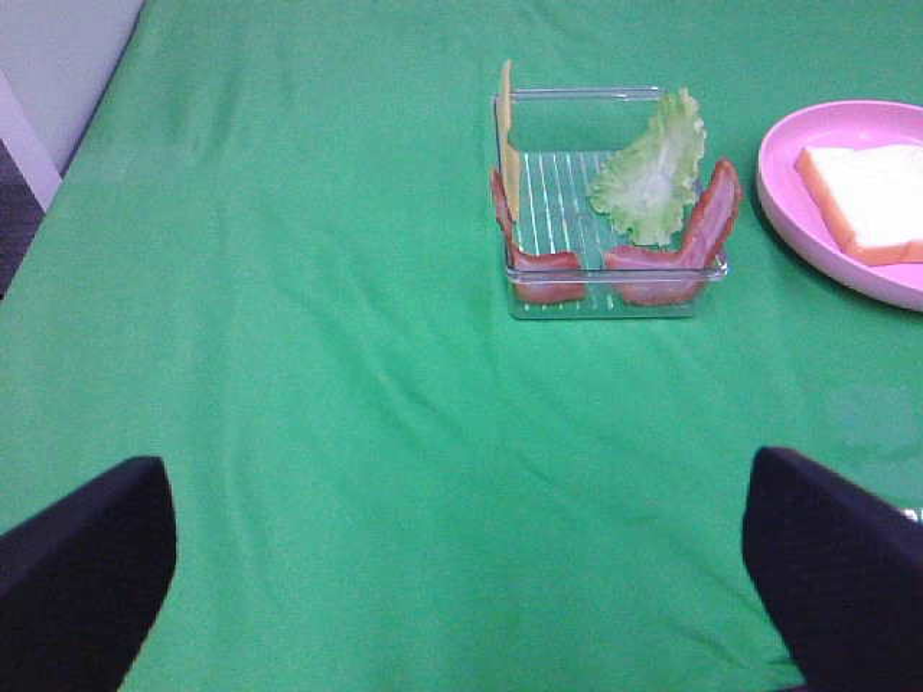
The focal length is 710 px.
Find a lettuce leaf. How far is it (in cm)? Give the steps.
Pixel: (645, 186)
Opposite edges: (615, 228), (703, 126)
Size in the image = √((703 − 615)² + (228 − 126)²) = 135 px
Actual size ≈ 9.0 cm
Depth = focal length × actual size ÷ size in the image = 710 × 9.0 ÷ 135 = 47.3 cm
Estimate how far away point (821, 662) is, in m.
0.101
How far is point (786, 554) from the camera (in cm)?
10.8
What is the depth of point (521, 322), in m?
0.460
